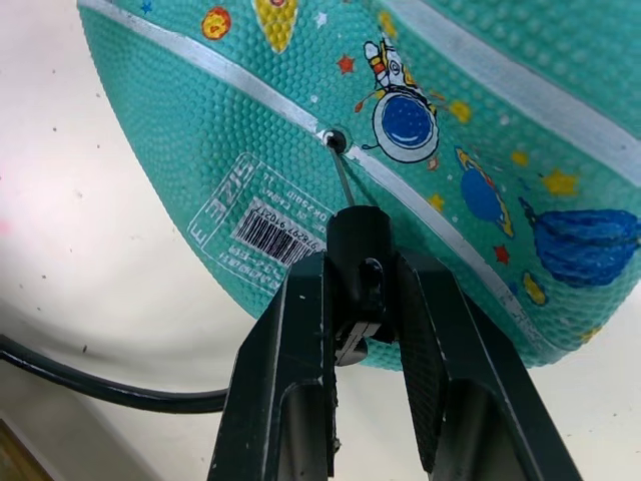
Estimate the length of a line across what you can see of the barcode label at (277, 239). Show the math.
Physical size ≈ 1.4 cm
Endpoints: (268, 255), (290, 219)
Size in the image = sqrt((290 - 268)^2 + (255 - 219)^2) = 42 px
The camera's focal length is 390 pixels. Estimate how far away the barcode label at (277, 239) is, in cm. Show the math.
Distance from the camera = focal length * physical size / size in the image = 390 * 1.4 / 42 = 13.0 cm
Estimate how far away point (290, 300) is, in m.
0.075
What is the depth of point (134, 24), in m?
0.116
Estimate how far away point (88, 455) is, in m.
0.167
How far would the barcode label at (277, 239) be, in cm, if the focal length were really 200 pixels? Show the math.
Distance from the camera = focal length * physical size / size in the image = 200 * 1.4 / 42 = 6.7 cm
